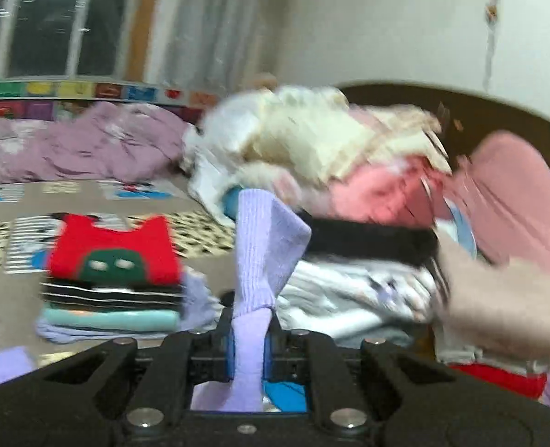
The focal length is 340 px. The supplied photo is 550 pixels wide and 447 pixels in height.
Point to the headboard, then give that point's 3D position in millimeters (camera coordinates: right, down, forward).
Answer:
(523, 124), at (781, -313, 840)

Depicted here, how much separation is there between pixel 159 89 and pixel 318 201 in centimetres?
127.4

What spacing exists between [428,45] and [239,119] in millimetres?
812

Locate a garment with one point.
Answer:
(260,263)

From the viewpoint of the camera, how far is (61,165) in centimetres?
115.2

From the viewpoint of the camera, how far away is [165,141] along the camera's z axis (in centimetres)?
139.2

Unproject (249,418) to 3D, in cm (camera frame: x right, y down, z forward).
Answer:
(-0.4, 3.8, 6.0)

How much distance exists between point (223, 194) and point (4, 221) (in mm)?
654

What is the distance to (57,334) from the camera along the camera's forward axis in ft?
1.324

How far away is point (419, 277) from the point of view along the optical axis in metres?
0.441

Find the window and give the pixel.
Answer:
[11,18]

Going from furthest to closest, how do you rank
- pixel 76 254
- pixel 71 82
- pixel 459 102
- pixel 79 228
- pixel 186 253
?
pixel 71 82
pixel 459 102
pixel 186 253
pixel 79 228
pixel 76 254

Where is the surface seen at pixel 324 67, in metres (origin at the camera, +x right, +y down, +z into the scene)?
(0.255, -0.776, 1.583)

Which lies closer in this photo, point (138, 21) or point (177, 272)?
point (177, 272)

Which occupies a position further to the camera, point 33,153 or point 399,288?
point 33,153

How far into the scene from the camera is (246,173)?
0.990 metres

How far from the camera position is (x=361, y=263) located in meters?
0.479

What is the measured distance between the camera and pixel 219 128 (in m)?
1.163

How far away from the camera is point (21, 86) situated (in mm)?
1201

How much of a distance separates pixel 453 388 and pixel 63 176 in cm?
140.8
